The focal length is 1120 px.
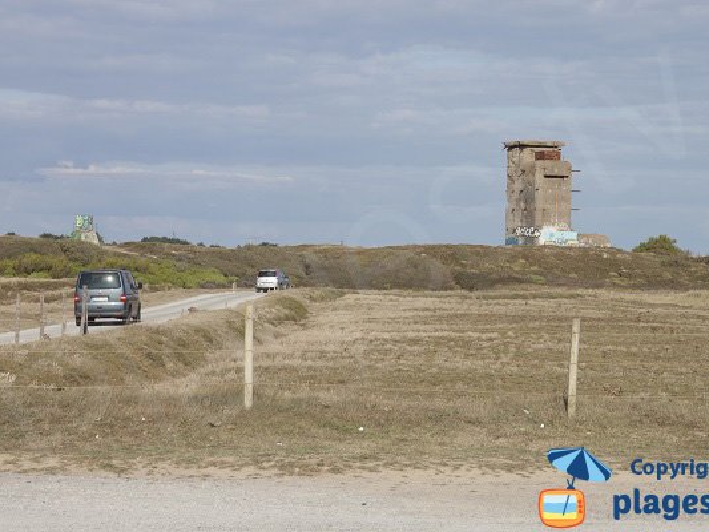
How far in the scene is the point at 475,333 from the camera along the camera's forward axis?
40622 millimetres

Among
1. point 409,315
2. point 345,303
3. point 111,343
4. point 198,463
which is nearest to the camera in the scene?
point 198,463

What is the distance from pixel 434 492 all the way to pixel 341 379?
1159cm

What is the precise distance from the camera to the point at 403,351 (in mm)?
32062

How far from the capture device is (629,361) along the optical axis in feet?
95.8

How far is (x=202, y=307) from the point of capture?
165ft

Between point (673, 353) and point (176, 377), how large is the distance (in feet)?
49.1

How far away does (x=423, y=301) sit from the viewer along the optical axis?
2815 inches

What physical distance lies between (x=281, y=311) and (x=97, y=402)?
32521mm

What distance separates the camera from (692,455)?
1459cm

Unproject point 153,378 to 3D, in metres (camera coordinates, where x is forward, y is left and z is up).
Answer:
(24.08, 4.31, -2.41)

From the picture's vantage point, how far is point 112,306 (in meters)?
35.8

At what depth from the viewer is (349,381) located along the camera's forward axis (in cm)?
2342

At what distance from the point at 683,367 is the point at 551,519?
18.3 m

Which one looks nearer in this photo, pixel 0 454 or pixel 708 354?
pixel 0 454

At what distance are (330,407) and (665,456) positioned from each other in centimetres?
503

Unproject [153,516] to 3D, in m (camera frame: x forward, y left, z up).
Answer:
(10.77, 1.93, -2.40)

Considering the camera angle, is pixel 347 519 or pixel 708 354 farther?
pixel 708 354

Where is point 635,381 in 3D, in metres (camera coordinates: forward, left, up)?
(24.14, -6.03, -2.47)

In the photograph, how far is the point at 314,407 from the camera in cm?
1691

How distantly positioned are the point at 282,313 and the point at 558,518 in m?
39.0

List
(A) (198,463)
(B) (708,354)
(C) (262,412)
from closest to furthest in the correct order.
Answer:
(A) (198,463)
(C) (262,412)
(B) (708,354)

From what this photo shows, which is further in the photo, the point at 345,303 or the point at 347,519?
the point at 345,303
